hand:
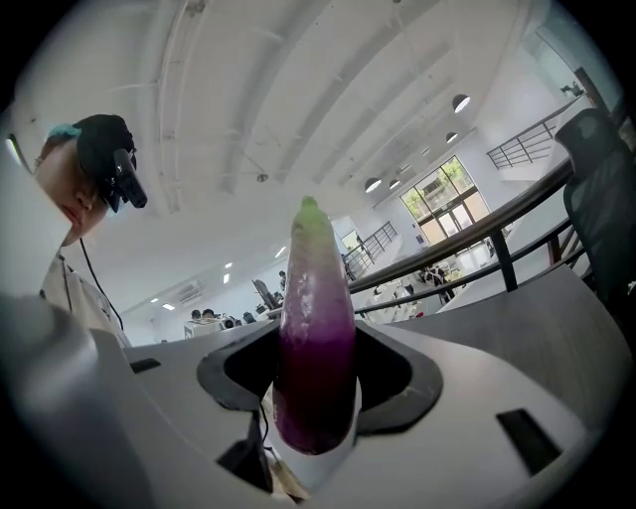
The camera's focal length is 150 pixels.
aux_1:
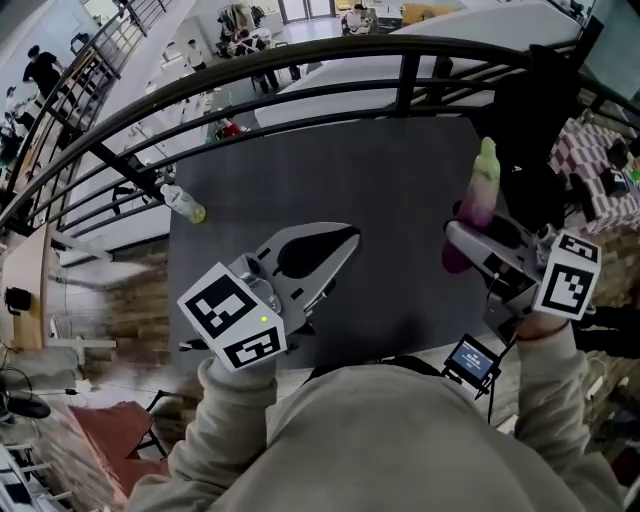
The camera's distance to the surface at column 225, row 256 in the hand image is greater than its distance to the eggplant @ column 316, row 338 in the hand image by 7.9 ft.
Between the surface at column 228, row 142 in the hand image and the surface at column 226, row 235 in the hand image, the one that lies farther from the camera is the surface at column 226, row 235 in the hand image.
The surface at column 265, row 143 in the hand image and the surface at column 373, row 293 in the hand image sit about 16.7 ft from each other.
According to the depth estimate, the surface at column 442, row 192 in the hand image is 17.4 ft from the camera.
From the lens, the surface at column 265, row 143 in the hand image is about 8.0 ft away.
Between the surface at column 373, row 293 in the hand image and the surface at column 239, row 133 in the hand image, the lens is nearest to the surface at column 239, row 133 in the hand image.
